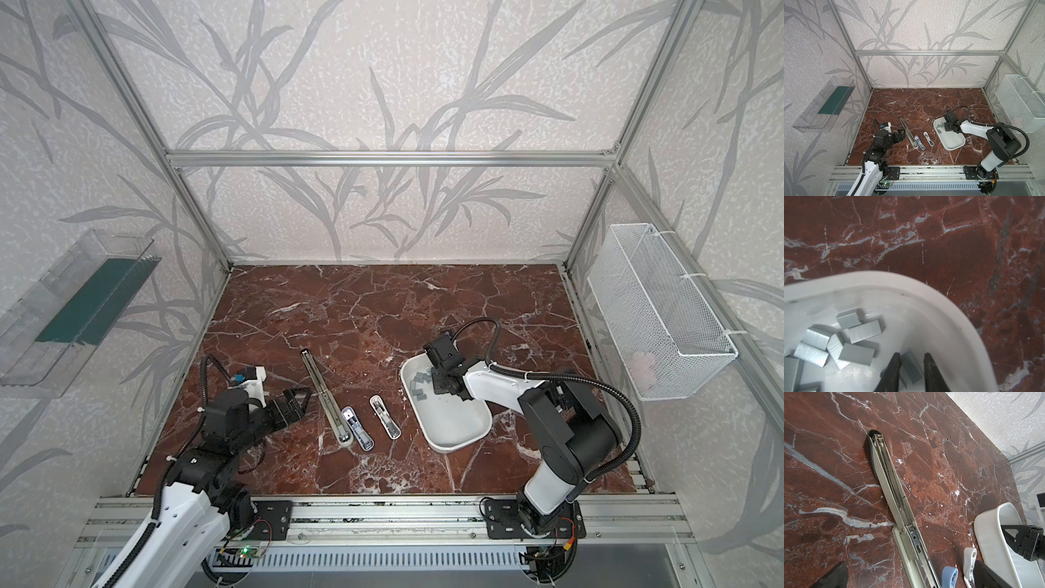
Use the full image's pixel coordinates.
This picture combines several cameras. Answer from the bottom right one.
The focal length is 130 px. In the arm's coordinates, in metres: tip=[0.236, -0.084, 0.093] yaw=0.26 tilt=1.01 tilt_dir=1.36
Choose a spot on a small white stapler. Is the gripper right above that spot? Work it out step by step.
Small white stapler: pixel (970, 559)
Spot straight below the gripper: (867, 562)
Gap right in the picture: about 0.169 m
Gap up in the picture: about -0.003 m
Picture right, in the arm's axes = (cos(yaw), sin(yaw)) = (cos(0.26), sin(0.26)) = (0.966, 0.257)
Picture up, in the arm's axes = (-sin(yaw), cos(yaw)) = (-0.257, 0.966)
Move = gap right * picture right + gap up * picture up = 0.169 * (0.966, 0.257) + (-0.003) * (-0.257, 0.966) = (0.164, 0.041) m
Target = tip + move = (0.236, -0.084) + (0.164, 0.041) = (0.400, -0.043) m
Length of the move = sqrt(0.164^2 + 0.041^2) = 0.169 m
Lined up (within 0.02 m)? 0.169 >= 0.02, so no
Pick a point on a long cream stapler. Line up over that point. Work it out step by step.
Long cream stapler: pixel (898, 500)
Spot straight below the gripper: (867, 562)
Gap right in the picture: about 0.026 m
Gap up in the picture: about 0.074 m
Picture right, in the arm's axes = (cos(yaw), sin(yaw)) = (cos(0.26), sin(0.26)) = (0.966, 0.257)
Picture up, in the arm's axes = (-sin(yaw), cos(yaw)) = (-0.257, 0.966)
Move = gap right * picture right + gap up * picture up = 0.026 * (0.966, 0.257) + 0.074 * (-0.257, 0.966) = (0.006, 0.078) m
Target = tip + move = (0.236, -0.084) + (0.006, 0.078) = (0.242, -0.006) m
Length of the move = sqrt(0.006^2 + 0.078^2) = 0.078 m
Lined up before moving (within 0.02 m)? 0.078 >= 0.02, so no
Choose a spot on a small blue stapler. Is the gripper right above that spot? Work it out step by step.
Small blue stapler: pixel (949, 579)
Spot straight below the gripper: (867, 562)
Gap right in the picture: about 0.102 m
Gap up in the picture: about -0.023 m
Picture right, in the arm's axes = (cos(yaw), sin(yaw)) = (cos(0.26), sin(0.26)) = (0.966, 0.257)
Picture up, in the arm's axes = (-sin(yaw), cos(yaw)) = (-0.257, 0.966)
Move = gap right * picture right + gap up * picture up = 0.102 * (0.966, 0.257) + (-0.023) * (-0.257, 0.966) = (0.104, 0.004) m
Target = tip + move = (0.236, -0.084) + (0.104, 0.004) = (0.340, -0.080) m
Length of the move = sqrt(0.104^2 + 0.004^2) = 0.104 m
Lined up (within 0.02 m)? 0.104 >= 0.02, so no
